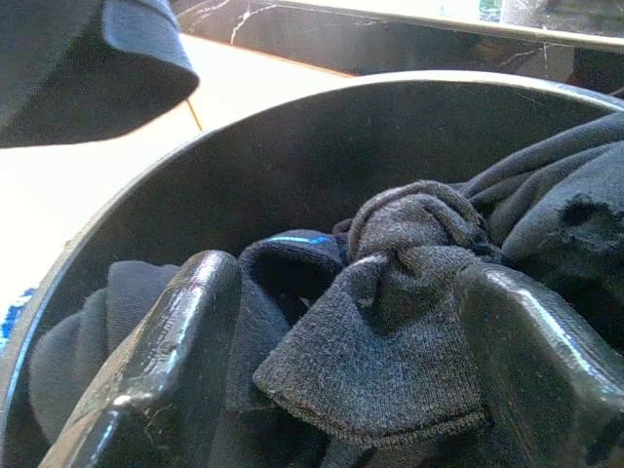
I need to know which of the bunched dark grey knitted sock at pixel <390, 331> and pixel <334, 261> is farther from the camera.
Pixel <334, 261>.
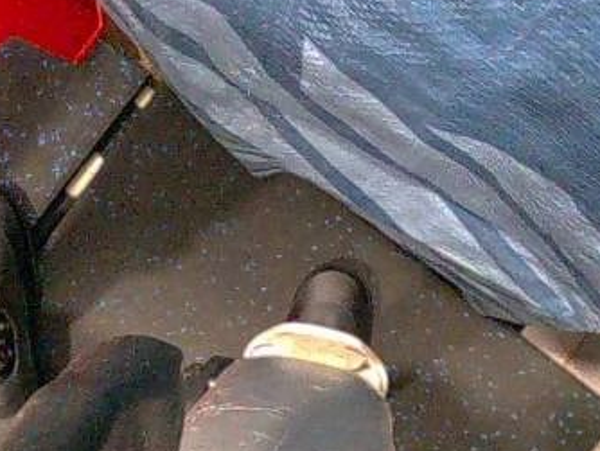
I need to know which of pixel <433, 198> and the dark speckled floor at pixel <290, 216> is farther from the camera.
The dark speckled floor at pixel <290, 216>.
